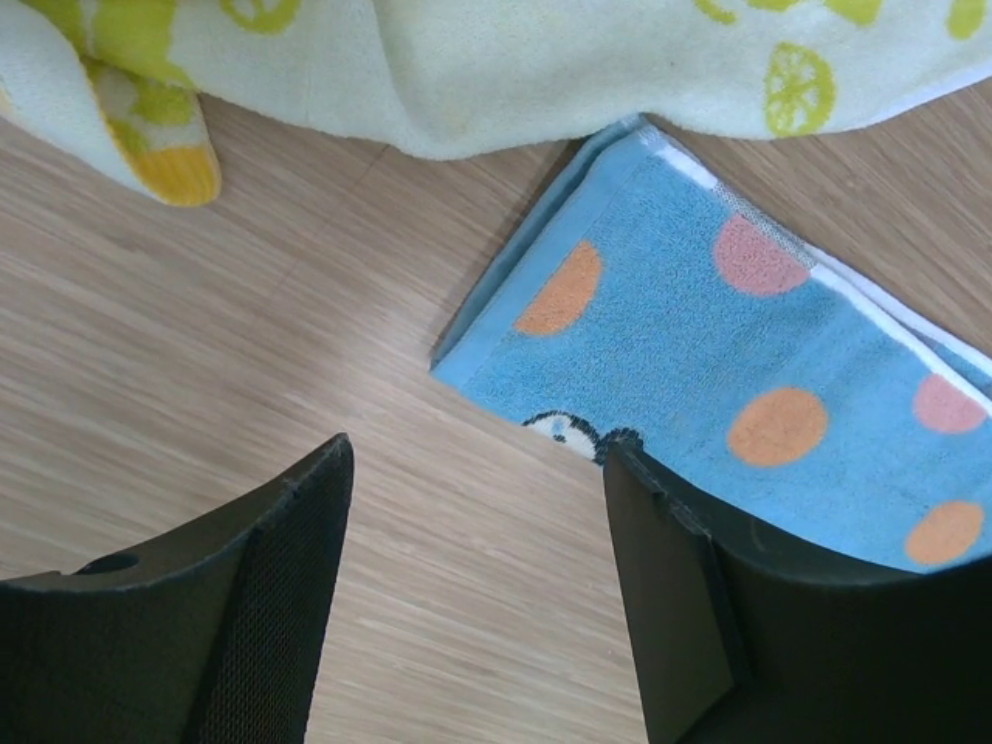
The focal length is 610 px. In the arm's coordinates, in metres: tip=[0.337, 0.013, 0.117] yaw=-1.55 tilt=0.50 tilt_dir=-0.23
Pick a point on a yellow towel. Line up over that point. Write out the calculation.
Yellow towel: pixel (439, 78)
Spot straight below the gripper: (451, 321)
Offset right in the picture ≈ -0.002 m
Offset up in the picture ≈ 0.088 m
Picture right, in the arm's axes = (cos(yaw), sin(yaw)) = (cos(-1.55), sin(-1.55)) = (0.021, -1.000)
Picture up, in the arm's axes = (-sin(yaw), cos(yaw)) = (1.000, 0.021)
Move = offset right × picture right + offset up × picture up = -0.002 × (0.021, -1.000) + 0.088 × (1.000, 0.021) = (0.088, 0.004) m
Target = tip + move = (0.337, 0.013) + (0.088, 0.004) = (0.425, 0.017) m
Distance to move = √(0.088² + 0.004²) = 0.088 m
Lined up already (within 0.02 m)? 0.088 ≥ 0.02, so no
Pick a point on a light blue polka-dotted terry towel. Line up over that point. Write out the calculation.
Light blue polka-dotted terry towel: pixel (648, 313)
Spot straight below the gripper: (451, 321)
Offset right in the picture ≈ 0.081 m
Offset up in the picture ≈ 0.001 m
Picture right, in the arm's axes = (cos(yaw), sin(yaw)) = (cos(-1.55), sin(-1.55)) = (0.021, -1.000)
Picture up, in the arm's axes = (-sin(yaw), cos(yaw)) = (1.000, 0.021)
Move = offset right × picture right + offset up × picture up = 0.081 × (0.021, -1.000) + 0.001 × (1.000, 0.021) = (0.003, -0.081) m
Target = tip + move = (0.337, 0.013) + (0.003, -0.081) = (0.340, -0.068) m
Distance to move = √(0.003² + (-0.081)²) = 0.081 m
Lined up already (within 0.02 m)? 0.081 ≥ 0.02, so no
